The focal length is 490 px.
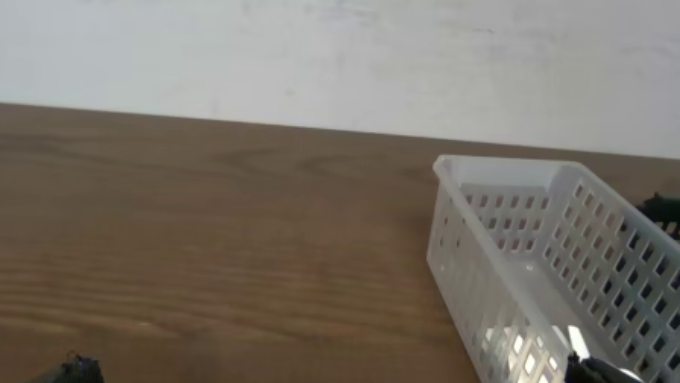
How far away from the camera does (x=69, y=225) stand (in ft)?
1.282

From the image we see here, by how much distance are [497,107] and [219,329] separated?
0.454m

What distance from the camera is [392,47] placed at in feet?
1.891

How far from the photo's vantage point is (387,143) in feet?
1.994

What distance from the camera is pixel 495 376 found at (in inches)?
11.39

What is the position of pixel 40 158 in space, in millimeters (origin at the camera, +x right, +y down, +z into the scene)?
(-293, -32, 475)

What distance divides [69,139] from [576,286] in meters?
0.506

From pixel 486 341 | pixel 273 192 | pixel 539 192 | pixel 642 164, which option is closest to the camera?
pixel 486 341

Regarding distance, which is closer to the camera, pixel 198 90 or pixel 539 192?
pixel 539 192

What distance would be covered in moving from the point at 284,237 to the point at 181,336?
0.430 ft

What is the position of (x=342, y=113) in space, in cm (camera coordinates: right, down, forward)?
(0.2, -9.6, 61.3)

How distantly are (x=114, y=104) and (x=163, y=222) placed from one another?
0.823ft

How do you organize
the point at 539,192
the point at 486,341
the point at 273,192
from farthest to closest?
1. the point at 273,192
2. the point at 539,192
3. the point at 486,341

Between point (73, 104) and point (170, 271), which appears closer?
point (170, 271)

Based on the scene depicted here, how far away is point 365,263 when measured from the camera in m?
0.399

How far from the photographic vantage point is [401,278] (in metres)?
0.390

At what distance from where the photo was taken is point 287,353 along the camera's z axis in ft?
1.013

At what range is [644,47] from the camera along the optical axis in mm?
597

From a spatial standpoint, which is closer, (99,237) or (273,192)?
(99,237)

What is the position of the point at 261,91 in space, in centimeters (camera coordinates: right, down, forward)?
(-9.4, -11.8, 59.2)

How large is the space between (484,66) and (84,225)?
0.465m

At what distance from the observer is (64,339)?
11.58 inches

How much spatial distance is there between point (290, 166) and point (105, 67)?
0.249m
